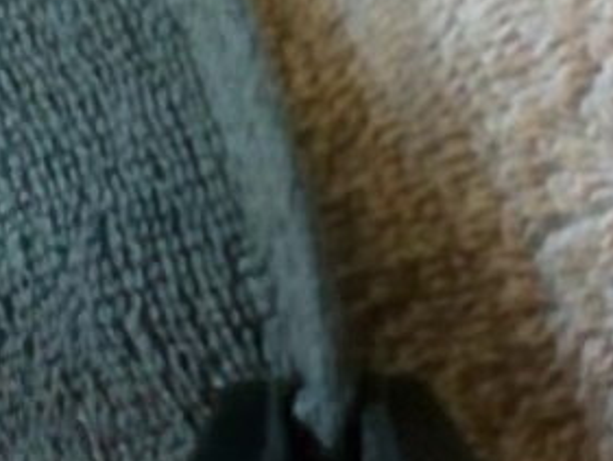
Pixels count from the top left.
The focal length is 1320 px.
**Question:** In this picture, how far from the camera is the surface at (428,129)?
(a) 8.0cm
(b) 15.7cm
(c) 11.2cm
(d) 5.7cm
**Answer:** (c) 11.2cm

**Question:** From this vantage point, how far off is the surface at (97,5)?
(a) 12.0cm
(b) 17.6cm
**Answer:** (a) 12.0cm

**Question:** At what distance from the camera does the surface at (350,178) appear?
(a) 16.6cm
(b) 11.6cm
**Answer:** (b) 11.6cm

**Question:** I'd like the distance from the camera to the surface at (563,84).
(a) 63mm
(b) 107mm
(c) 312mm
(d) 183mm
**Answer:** (b) 107mm

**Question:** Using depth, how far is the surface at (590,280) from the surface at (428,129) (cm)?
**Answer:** 1.8cm

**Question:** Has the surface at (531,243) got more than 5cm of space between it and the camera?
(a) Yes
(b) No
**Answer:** (a) Yes

